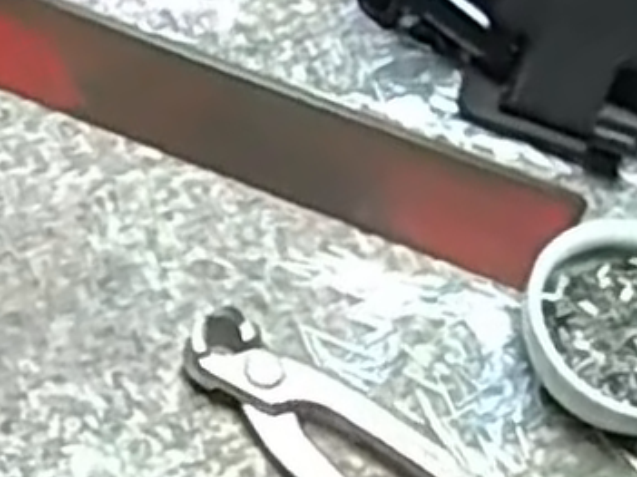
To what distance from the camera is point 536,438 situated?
421 millimetres

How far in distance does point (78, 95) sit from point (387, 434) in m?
0.171

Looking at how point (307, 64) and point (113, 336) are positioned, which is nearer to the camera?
point (113, 336)

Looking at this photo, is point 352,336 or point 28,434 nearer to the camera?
point 28,434

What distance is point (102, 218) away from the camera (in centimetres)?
43.8

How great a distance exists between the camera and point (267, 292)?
1.422ft

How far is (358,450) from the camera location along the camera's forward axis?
0.406 meters

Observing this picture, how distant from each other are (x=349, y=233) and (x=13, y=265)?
0.387ft

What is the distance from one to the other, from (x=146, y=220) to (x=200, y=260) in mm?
25

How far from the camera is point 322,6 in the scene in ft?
1.689

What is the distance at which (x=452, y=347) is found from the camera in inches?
17.06

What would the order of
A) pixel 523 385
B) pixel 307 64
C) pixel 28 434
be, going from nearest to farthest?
pixel 28 434 → pixel 523 385 → pixel 307 64

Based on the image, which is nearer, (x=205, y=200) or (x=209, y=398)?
(x=209, y=398)

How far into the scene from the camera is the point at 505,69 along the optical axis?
491 millimetres

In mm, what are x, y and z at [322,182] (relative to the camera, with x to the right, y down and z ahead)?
(1, -20, 451)

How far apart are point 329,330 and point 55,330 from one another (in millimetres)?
91

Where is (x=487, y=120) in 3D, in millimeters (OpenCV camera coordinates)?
(62, -44, 485)

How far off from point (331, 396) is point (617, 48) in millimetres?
167

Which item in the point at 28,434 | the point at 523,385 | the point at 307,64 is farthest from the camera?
the point at 307,64

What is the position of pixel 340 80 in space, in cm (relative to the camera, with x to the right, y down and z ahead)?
(0.8, -6.0, 49.4)

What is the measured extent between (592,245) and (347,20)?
139 millimetres

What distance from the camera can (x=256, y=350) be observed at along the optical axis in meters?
0.402

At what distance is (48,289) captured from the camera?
1.371 feet
